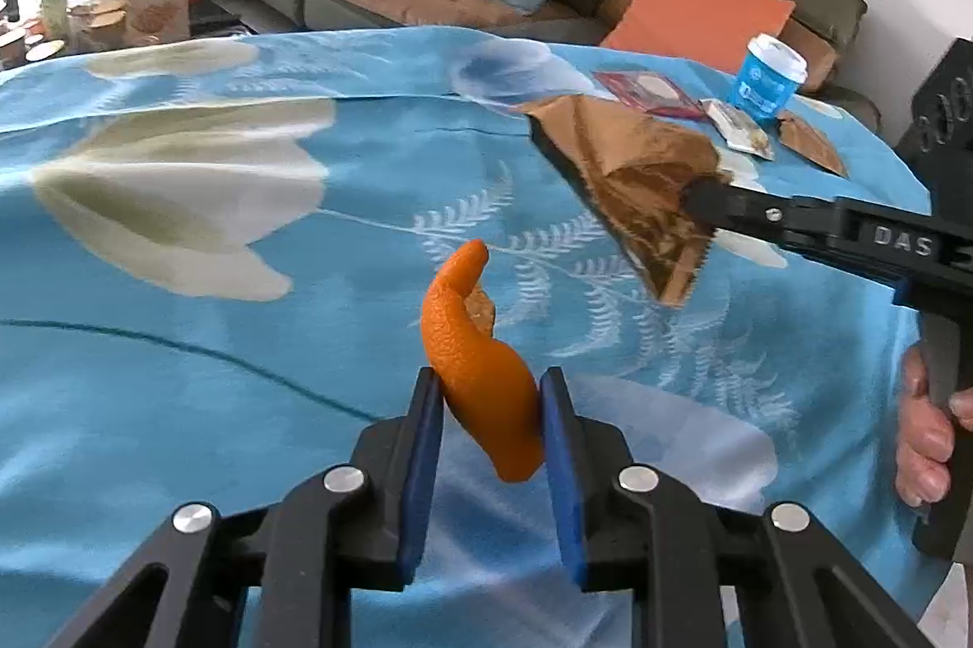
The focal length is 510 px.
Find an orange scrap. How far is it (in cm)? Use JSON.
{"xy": [488, 385], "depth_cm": 10.8}
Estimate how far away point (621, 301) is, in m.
0.206
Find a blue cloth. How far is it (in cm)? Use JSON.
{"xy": [145, 288], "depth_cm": 15.4}
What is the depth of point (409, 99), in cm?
27.1
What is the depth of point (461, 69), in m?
0.308
